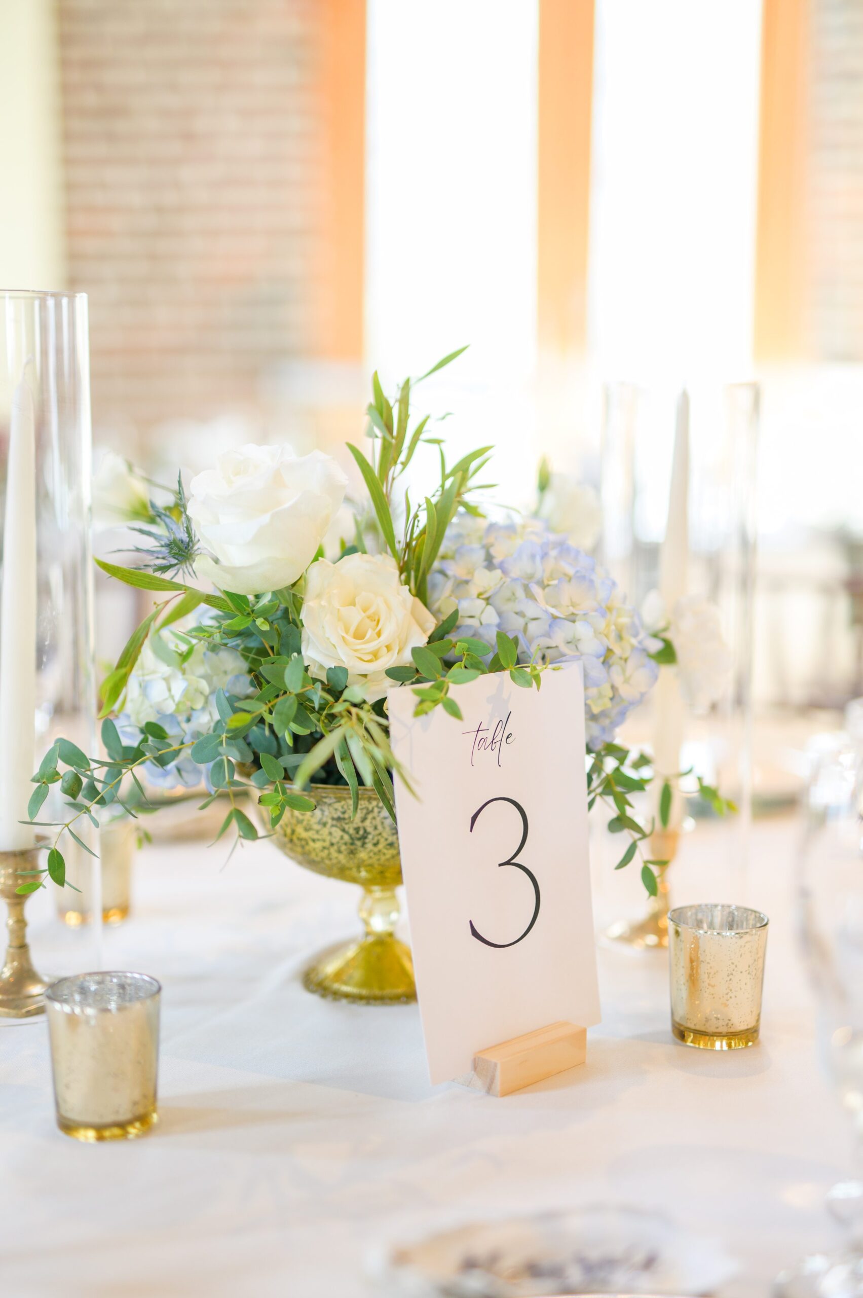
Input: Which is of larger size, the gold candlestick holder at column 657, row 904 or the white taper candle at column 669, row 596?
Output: The white taper candle
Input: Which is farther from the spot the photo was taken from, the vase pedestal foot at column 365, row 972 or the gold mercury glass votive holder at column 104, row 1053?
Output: The vase pedestal foot
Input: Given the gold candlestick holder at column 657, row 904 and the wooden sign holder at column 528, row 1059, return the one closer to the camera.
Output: The wooden sign holder
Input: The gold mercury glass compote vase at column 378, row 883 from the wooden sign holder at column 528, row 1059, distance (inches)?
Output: ~5.1 inches
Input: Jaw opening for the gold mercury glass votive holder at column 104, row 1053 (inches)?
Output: ~1.7 inches
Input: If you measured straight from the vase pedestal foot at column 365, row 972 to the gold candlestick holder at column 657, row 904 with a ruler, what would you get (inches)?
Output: ~7.2 inches
